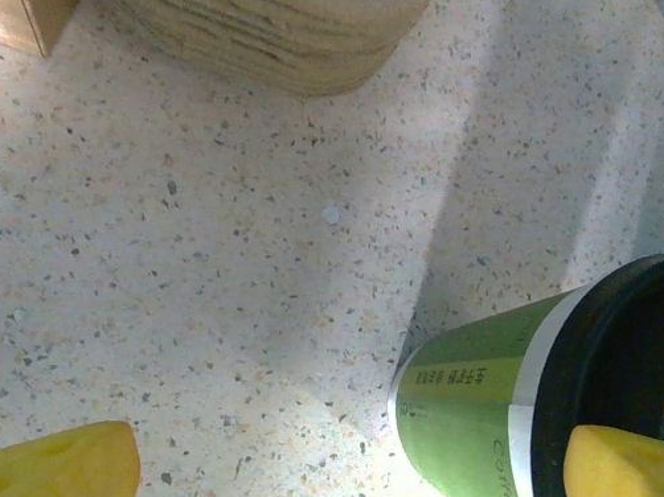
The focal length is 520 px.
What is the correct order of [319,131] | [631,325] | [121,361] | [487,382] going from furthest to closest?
[319,131] > [121,361] > [487,382] > [631,325]

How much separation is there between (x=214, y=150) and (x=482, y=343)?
0.127 metres

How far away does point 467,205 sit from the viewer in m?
0.237

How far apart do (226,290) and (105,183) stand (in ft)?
0.195

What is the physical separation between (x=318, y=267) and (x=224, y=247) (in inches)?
1.50

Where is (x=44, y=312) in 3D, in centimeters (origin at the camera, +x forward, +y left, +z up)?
(17.7, 9.9, -2.2)

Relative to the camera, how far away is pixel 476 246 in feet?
0.766

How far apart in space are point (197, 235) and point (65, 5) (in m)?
0.096

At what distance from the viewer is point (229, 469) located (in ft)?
0.599

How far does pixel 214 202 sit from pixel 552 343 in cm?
13.8

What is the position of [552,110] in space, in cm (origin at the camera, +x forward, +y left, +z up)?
(26.4, -11.4, 7.1)

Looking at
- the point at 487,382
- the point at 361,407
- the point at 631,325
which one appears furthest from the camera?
the point at 361,407

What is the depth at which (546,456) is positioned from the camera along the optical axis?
9.5 centimetres

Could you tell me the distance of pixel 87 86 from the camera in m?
0.197

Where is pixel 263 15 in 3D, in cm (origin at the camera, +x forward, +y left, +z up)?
(13.9, 1.8, 6.2)

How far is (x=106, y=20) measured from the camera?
0.204 metres

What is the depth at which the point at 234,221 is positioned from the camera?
20.3cm

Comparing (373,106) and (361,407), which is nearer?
(361,407)

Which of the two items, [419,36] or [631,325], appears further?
[419,36]

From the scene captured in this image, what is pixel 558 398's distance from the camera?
9.8cm

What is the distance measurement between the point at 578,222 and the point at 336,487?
0.561ft

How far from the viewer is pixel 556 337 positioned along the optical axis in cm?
10.8

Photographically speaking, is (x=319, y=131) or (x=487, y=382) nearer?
(x=487, y=382)
